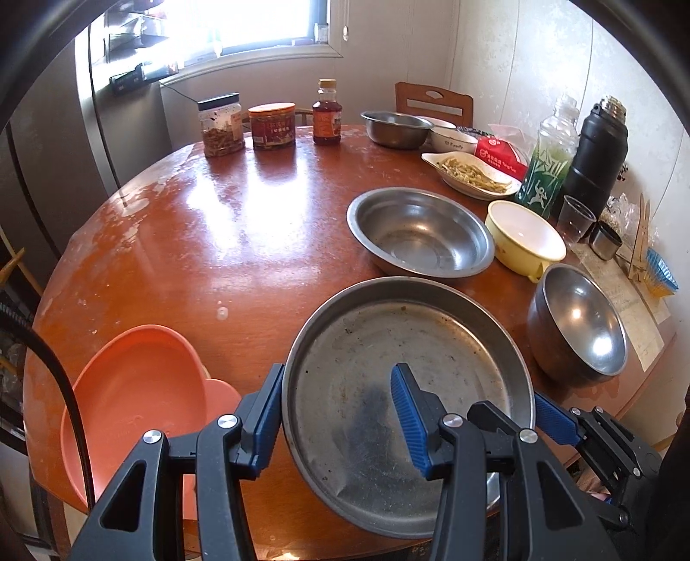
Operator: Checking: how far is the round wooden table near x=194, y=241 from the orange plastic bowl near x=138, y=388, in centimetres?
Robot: 19.1 cm
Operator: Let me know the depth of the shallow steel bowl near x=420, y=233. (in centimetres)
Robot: 28.7 cm
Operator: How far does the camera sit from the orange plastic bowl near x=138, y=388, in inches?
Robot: 5.8 in
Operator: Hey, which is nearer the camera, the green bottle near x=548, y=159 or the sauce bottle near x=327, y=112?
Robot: the green bottle
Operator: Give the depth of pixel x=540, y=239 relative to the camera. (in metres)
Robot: 0.266 m
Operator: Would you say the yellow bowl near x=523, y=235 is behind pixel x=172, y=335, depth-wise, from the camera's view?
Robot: yep
